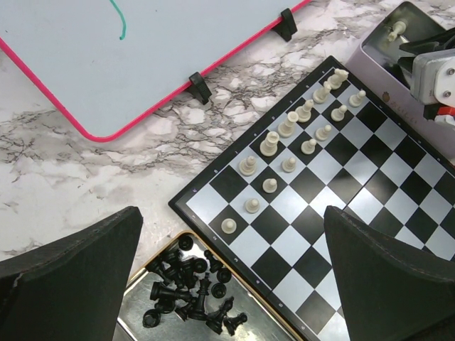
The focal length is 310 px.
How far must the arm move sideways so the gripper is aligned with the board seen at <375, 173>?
161 mm right
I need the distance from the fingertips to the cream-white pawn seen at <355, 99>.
295 mm
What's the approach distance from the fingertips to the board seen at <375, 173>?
153 mm
